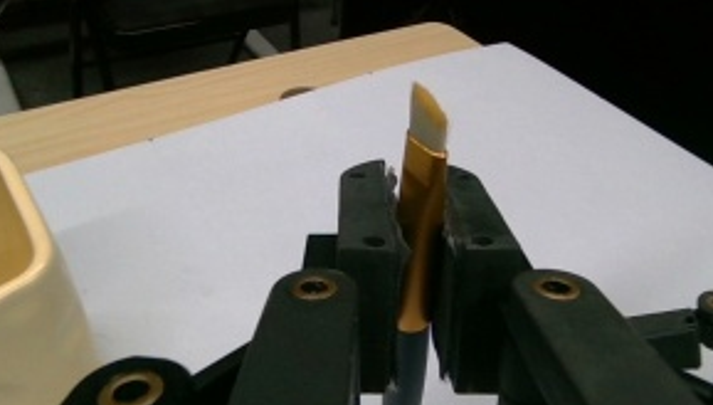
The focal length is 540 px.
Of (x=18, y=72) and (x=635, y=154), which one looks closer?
(x=635, y=154)

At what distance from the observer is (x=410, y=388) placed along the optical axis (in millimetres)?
111

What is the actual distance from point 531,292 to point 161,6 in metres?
1.095

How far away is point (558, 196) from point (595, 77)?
0.846 metres

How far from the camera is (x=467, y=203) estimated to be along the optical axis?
97mm

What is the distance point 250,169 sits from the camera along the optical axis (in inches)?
14.87

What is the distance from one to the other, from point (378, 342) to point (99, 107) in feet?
1.401

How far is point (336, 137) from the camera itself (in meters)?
0.415

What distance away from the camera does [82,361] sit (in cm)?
20.0

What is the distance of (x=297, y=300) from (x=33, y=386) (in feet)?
0.526

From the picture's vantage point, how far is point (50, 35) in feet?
5.481

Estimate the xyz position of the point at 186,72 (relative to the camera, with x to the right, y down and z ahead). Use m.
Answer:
(-0.495, -0.378, 1.579)

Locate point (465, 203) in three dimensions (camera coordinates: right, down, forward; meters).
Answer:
(0.020, 0.000, 0.097)

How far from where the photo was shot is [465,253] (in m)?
0.082

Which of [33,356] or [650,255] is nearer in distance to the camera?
[33,356]

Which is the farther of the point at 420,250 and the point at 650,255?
the point at 650,255

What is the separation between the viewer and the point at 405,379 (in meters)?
0.109

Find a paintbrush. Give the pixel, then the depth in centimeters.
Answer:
(423, 179), 9.2 centimeters
